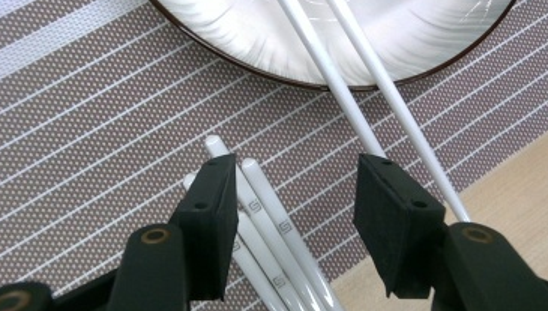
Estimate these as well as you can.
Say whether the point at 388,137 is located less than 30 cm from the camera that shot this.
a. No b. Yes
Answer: b
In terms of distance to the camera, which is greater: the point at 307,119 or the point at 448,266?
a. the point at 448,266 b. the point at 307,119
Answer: b
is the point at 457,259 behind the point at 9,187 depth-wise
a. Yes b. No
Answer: b
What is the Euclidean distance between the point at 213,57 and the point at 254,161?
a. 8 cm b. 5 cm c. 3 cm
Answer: b
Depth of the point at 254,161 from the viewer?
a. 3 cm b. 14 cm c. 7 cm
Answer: b
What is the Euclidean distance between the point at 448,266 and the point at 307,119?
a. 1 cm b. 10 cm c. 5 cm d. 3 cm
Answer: b
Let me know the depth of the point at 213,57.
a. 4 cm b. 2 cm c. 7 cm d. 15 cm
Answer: d
